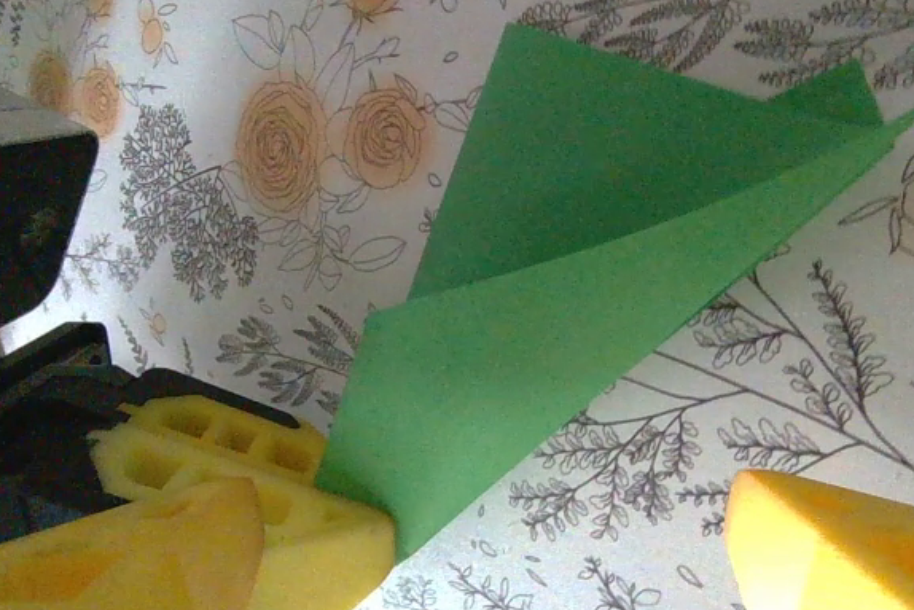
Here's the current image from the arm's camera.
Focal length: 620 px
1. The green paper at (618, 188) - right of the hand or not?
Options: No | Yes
Yes
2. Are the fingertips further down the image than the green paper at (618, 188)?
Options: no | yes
yes
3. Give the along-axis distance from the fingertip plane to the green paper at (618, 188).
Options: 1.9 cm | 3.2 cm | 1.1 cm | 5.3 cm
5.3 cm
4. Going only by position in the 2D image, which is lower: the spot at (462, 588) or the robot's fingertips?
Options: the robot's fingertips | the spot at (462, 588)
the spot at (462, 588)
